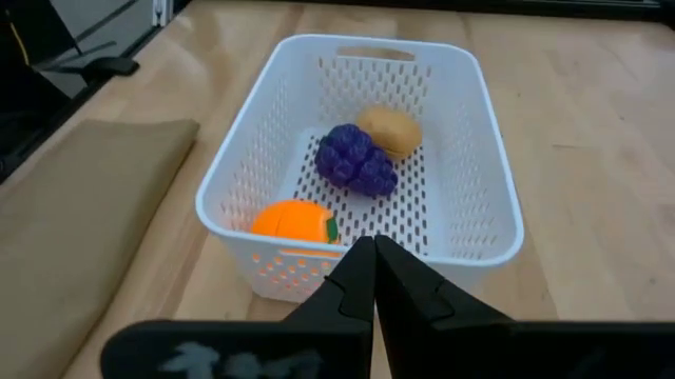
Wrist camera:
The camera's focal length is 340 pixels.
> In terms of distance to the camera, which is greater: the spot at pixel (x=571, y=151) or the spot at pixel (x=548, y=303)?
the spot at pixel (x=571, y=151)
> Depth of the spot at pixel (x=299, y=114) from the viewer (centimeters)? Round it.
29 cm
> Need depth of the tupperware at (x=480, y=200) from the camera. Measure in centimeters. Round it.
19 cm
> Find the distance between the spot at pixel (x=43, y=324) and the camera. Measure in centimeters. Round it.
18 cm
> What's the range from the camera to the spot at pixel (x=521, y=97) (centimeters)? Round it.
37 cm
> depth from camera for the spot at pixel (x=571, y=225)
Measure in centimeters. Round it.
25 cm
